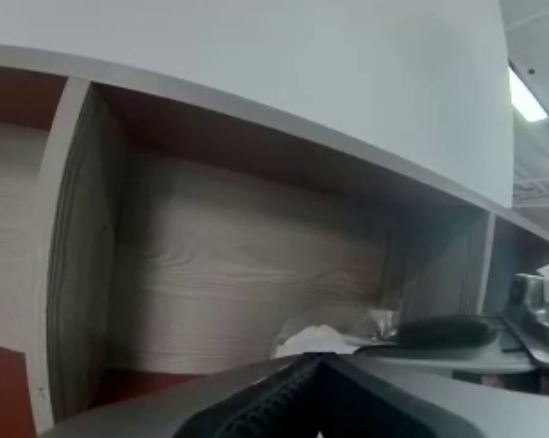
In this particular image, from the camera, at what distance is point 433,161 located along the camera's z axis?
13.90 inches

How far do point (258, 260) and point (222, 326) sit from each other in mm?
75

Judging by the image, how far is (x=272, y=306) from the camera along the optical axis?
274 mm

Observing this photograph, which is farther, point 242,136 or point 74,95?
point 242,136

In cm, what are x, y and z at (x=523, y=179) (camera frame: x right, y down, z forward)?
(375.7, -61.4, 308.0)

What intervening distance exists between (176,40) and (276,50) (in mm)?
107

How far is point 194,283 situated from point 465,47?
2.020ft

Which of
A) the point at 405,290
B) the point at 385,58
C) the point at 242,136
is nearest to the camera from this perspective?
the point at 242,136

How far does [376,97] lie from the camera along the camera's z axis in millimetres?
317

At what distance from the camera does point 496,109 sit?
16.82 inches

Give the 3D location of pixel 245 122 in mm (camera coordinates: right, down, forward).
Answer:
(-15, -49, 133)

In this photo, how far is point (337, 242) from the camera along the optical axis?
0.299 m

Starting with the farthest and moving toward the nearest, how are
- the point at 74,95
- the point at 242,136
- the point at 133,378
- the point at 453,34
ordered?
the point at 453,34 > the point at 133,378 > the point at 242,136 > the point at 74,95

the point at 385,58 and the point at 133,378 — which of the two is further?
the point at 385,58

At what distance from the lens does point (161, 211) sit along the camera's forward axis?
0.241m

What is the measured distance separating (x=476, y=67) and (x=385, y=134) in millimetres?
333

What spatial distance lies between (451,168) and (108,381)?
0.510 m

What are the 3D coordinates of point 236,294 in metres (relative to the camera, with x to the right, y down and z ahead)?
(-0.038, 0.074, 0.263)

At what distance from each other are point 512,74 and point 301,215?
1.907 meters

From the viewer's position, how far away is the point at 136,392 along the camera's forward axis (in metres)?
0.200

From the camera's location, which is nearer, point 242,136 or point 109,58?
point 242,136

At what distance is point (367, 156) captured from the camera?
0.154 m

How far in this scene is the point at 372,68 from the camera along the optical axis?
1.037 ft
